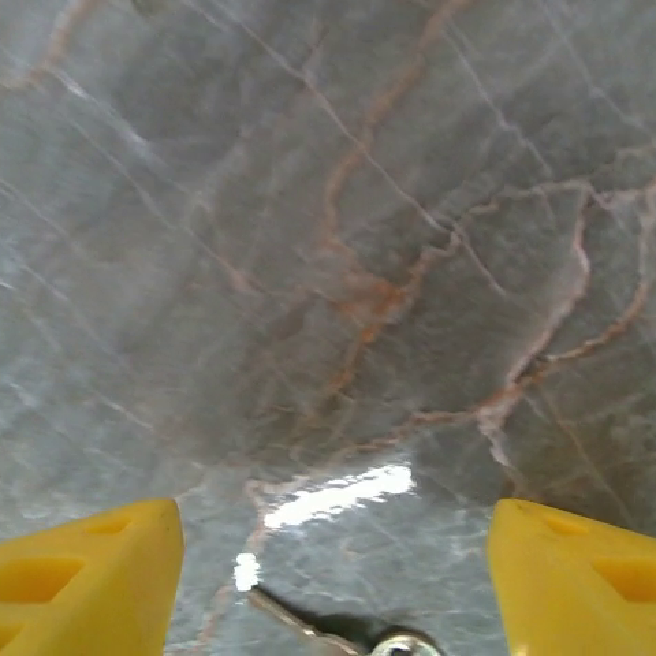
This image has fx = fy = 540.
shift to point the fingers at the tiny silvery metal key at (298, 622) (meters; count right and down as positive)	-0.008, 0.031
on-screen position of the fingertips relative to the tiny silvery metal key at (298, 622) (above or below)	above
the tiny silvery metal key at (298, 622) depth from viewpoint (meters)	0.110
